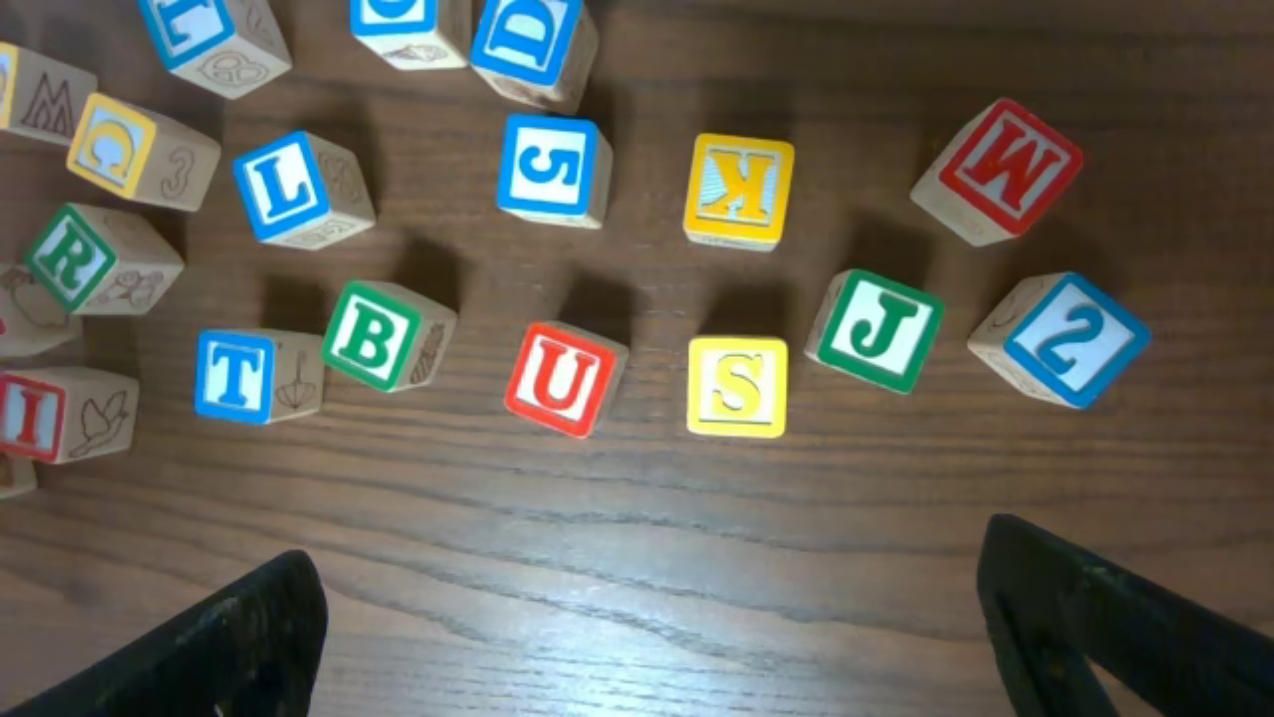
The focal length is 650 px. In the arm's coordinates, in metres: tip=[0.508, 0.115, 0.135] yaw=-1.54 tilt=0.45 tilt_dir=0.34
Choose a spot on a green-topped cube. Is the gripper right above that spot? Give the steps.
Green-topped cube: pixel (872, 335)
Spot straight below the gripper: (688, 453)
Gap right in the picture ≈ 0.057 m
Gap up in the picture ≈ 0.042 m
Picture right, in the arm's axes = (cos(yaw), sin(yaw)) = (cos(-1.54), sin(-1.54)) = (0.031, -1.000)
Picture up, in the arm's axes = (-sin(yaw), cos(yaw)) = (1.000, 0.031)
Move = gap right × picture right + gap up × picture up = 0.057 × (0.031, -1.000) + 0.042 × (1.000, 0.031) = (0.044, -0.056) m
Goal = tip + move = (0.508, 0.115) + (0.044, -0.056) = (0.552, 0.059) m
Distance to move = √(0.044² + (-0.056)²) = 0.071 m
Lined up (within 0.02 m)? 0.071 ≥ 0.02, so no
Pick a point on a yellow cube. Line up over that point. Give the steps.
Yellow cube: pixel (737, 397)
Spot straight below the gripper: (688, 453)
Gap right in the picture ≈ 0.018 m
Gap up in the picture ≈ 0.022 m
Picture right, in the arm's axes = (cos(yaw), sin(yaw)) = (cos(-1.54), sin(-1.54)) = (0.031, -1.000)
Picture up, in the arm's axes = (-sin(yaw), cos(yaw)) = (1.000, 0.031)
Move = gap right × picture right + gap up × picture up = 0.018 × (0.031, -1.000) + 0.022 × (1.000, 0.031) = (0.023, -0.017) m
Goal = tip + move = (0.508, 0.115) + (0.023, -0.017) = (0.531, 0.098) m
Distance to move = √(0.023² + (-0.017)²) = 0.029 m
Lined up to begin with (within 0.02 m)? 0.029 ≥ 0.02, so no
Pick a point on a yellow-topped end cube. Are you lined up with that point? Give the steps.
Yellow-topped end cube: pixel (112, 142)
Spot straight below the gripper: (688, 453)
Gap right in the picture ≈ -0.202 m
Gap up in the picture ≈ 0.109 m
Picture right, in the arm's axes = (cos(yaw), sin(yaw)) = (cos(-1.54), sin(-1.54)) = (0.031, -1.000)
Picture up, in the arm's axes = (-sin(yaw), cos(yaw)) = (1.000, 0.031)
Move = gap right × picture right + gap up × picture up = -0.202 × (0.031, -1.000) + 0.109 × (1.000, 0.031) = (0.103, 0.205) m
Goal = tip + move = (0.508, 0.115) + (0.103, 0.205) = (0.611, 0.320) m
Distance to move = √(0.103² + 0.205²) = 0.229 m
Lined up (within 0.02 m)? 0.229 ≥ 0.02, so no
